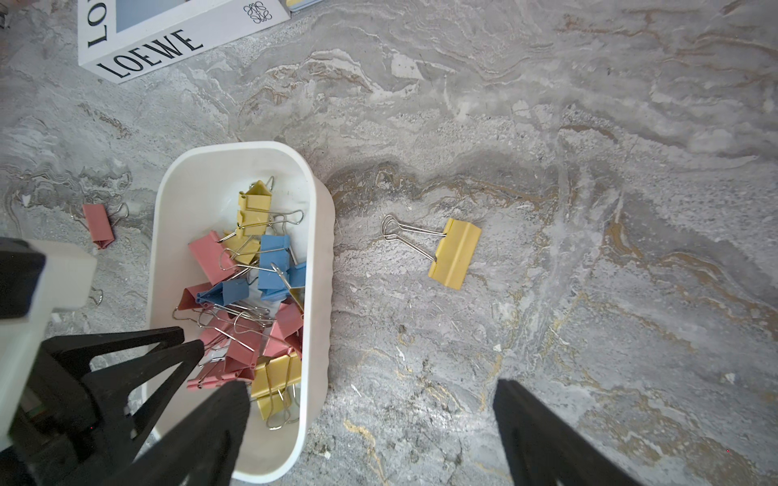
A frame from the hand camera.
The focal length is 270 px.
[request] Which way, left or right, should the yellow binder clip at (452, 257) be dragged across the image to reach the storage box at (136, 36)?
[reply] left
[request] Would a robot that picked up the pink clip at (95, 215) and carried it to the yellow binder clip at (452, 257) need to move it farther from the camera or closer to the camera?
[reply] closer
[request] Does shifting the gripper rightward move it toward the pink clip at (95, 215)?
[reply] no
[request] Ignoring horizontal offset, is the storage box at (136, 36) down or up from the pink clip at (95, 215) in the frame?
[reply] up
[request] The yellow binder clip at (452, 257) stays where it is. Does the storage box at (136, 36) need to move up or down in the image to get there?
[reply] down
